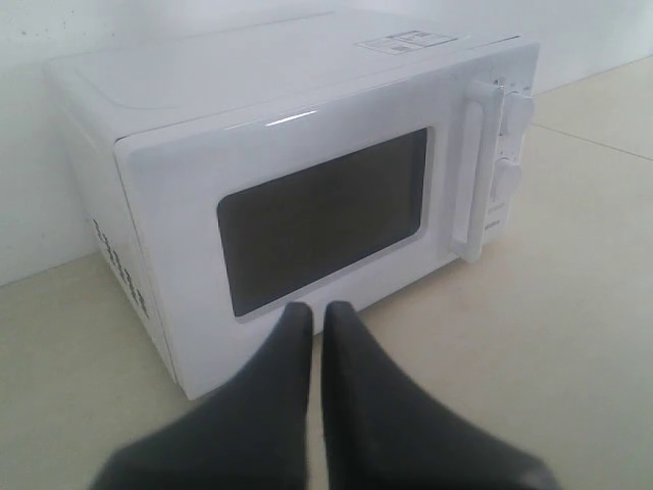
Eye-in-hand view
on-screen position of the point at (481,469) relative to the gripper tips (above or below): below
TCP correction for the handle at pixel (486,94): right by 14.8cm; up by 1.9cm
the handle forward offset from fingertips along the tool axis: 37.8cm
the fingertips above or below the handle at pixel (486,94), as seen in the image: below
